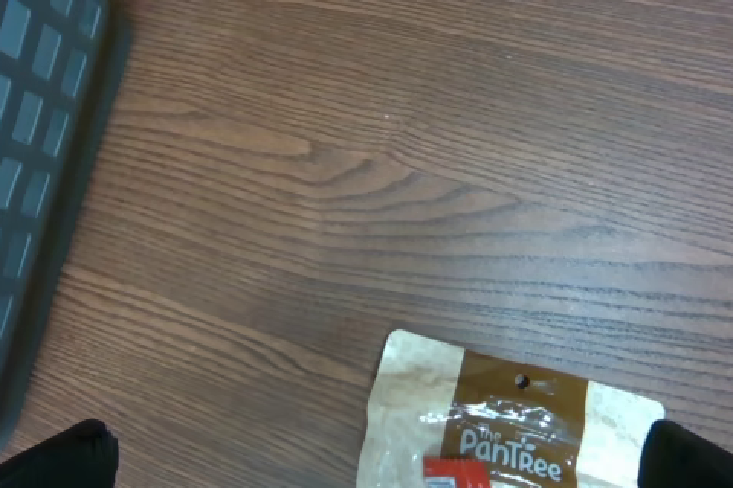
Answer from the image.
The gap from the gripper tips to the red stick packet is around 18.9 cm.
